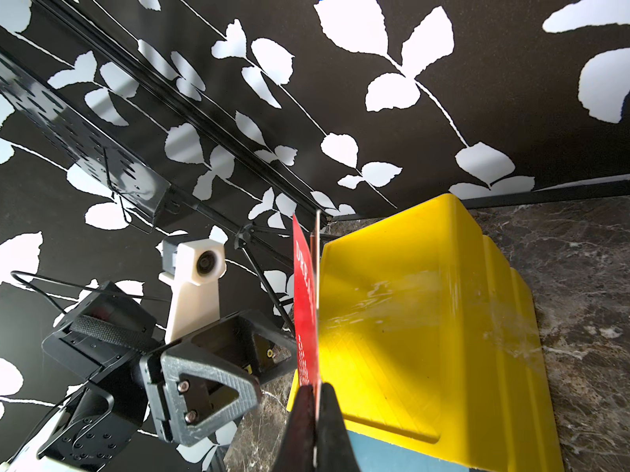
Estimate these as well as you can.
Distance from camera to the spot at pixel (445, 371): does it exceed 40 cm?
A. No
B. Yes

A. No

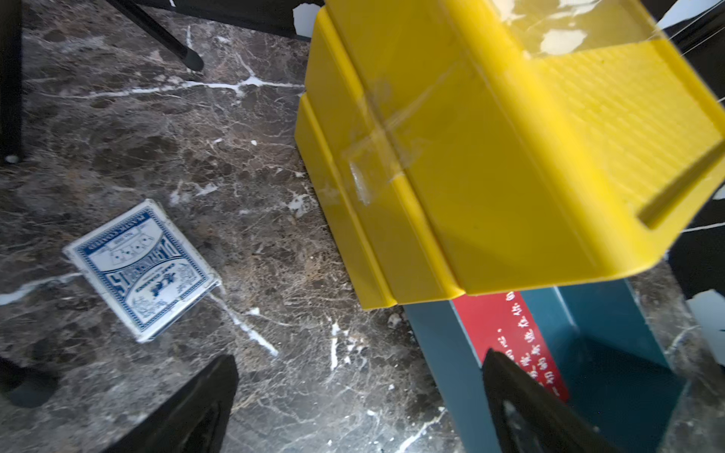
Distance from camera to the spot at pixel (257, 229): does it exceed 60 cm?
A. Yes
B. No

B. No

